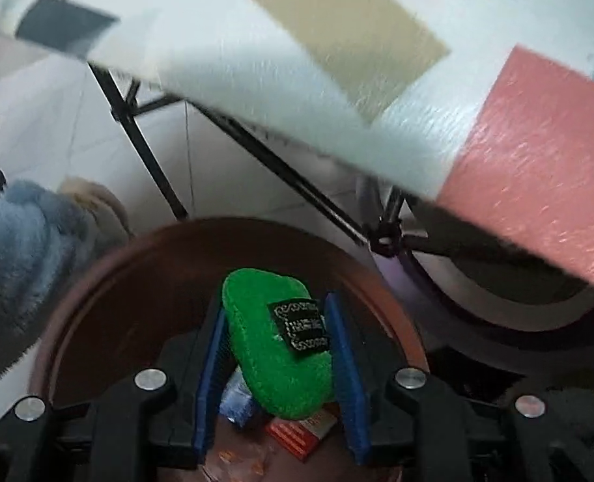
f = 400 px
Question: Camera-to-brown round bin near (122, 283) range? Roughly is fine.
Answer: ~27 cm

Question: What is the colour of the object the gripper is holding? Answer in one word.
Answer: Green

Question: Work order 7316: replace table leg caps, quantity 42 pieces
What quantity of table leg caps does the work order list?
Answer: 42 pieces

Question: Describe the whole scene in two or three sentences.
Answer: A black gripper with blue-lined fingers is over a round brown container that has a few small items and wrappers inside. Above it is a pale surface with coloured patches, supported by thin black legs on a light tiled floor. Something fuzzy and blue-grey is at the left, and a dark round object with a pale ring is at the right.

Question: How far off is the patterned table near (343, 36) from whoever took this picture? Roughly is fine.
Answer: ~12 cm

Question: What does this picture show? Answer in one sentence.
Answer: A gripper holds a soft green object with a black label above a round brown bin, next to a folding-legged table with a patterned top.

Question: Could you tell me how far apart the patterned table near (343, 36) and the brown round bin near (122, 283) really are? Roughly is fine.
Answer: ~23 cm

